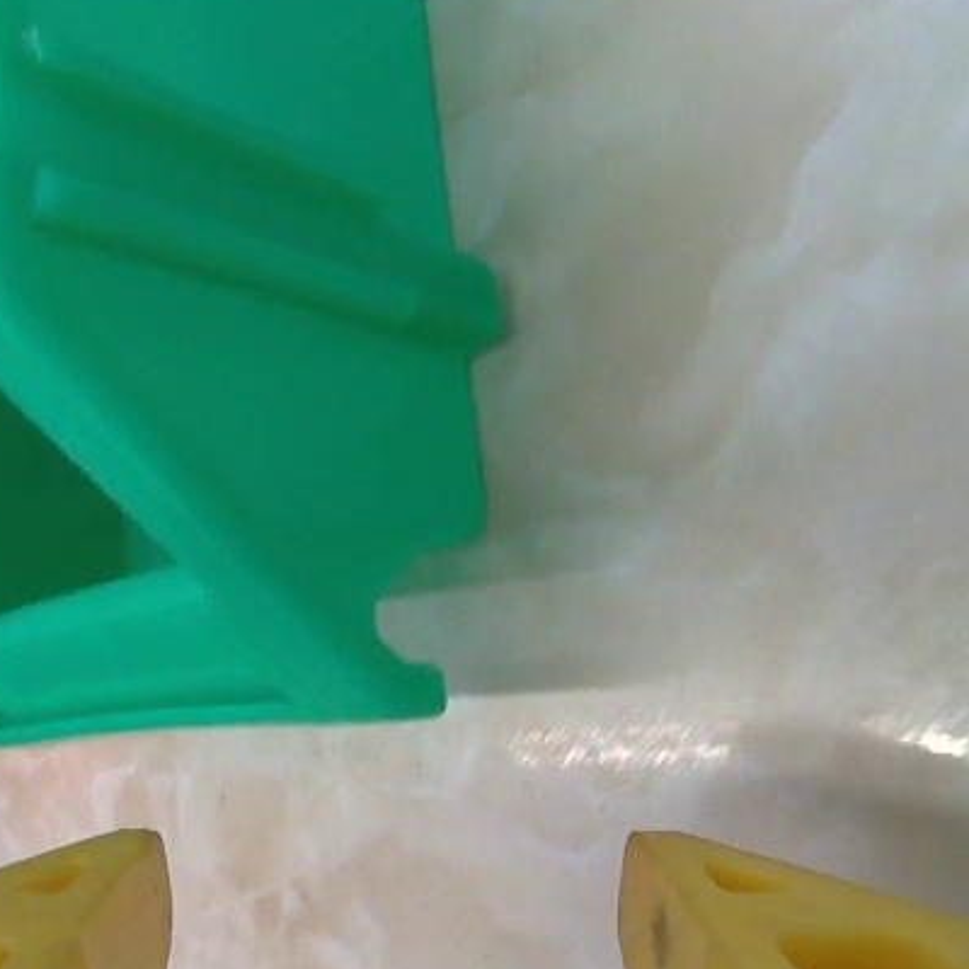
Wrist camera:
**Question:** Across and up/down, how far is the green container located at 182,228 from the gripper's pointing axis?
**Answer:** left: 0.8 inches, then up: 2.3 inches

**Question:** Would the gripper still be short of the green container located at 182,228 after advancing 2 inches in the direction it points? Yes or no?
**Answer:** no

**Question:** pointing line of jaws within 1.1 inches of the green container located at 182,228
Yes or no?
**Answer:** no

